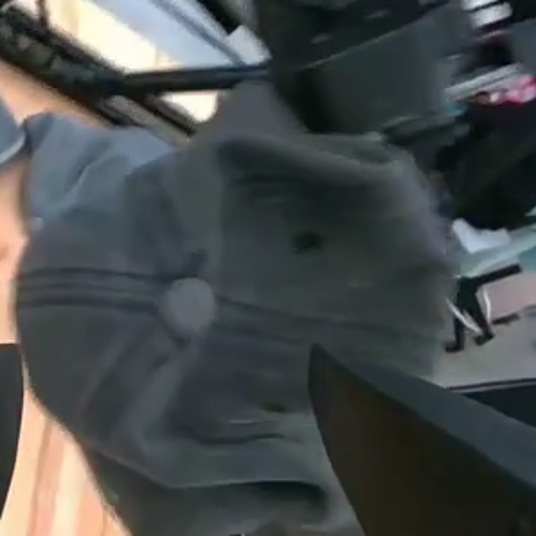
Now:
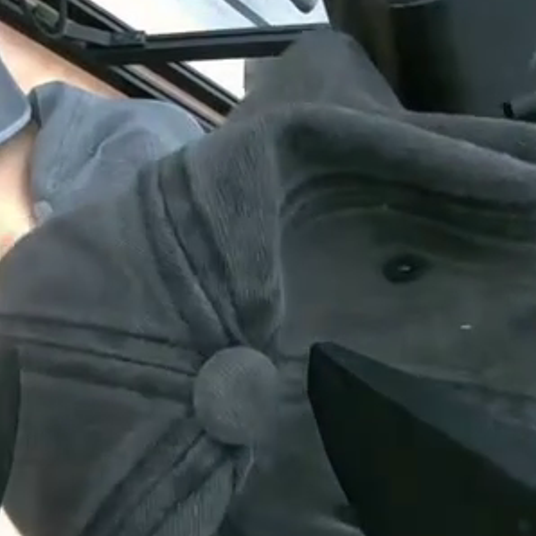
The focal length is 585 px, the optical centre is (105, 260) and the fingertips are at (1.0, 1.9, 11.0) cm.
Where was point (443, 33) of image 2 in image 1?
[324, 85]
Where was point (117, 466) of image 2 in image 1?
[109, 358]
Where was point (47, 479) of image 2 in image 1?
[66, 373]
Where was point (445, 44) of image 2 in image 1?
[326, 92]
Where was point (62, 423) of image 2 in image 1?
[72, 335]
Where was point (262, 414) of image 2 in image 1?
[202, 318]
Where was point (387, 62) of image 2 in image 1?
[296, 102]
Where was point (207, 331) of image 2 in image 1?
[169, 269]
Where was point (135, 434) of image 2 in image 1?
[120, 337]
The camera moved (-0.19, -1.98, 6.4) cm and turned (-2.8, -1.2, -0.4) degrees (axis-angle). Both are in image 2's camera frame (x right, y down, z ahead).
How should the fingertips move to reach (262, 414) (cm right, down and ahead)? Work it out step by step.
In image 1: (202, 318)
Lens distortion: small
Corrected for the turn = (202, 318) rotated by (2.8, 1.2, 0.4) degrees = (214, 290)
Parallax in y = 290 − 414 = -124 px
Pixels from centre = 290 − 260 = 30 px
Depth = (focal length × move down − pixels from centre × move ahead) ÷ parallax = (585 × (-1.98) − 30 × 6.4) ÷ (-124) = (-1158.3 − 192) ÷ (-124) = -1350.3 ÷ (-124) = 10.9 cm
Right of the camera = (x − centre x) × depth ÷ focal length = (262 − 105) × 10.9 ÷ 585 = 2.9 cm
Down from the camera = (y − centre y) × depth ÷ focal length = (414 − 260) × 10.9 ÷ 585 = 2.9 cm
From the fingertips = (right, down, depth) − fingertips = (2.9, 2.9, 10.9) − (1.0, 1.9, 11.0) = (1.9, 1.0, -0.1) cm
Between the fingers? yes
